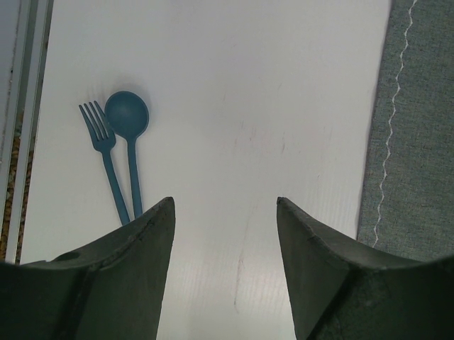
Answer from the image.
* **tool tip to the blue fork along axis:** 11.9cm
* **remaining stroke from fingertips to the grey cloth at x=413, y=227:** 5.7cm
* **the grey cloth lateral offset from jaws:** right 19.9cm
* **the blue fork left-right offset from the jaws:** left 12.3cm
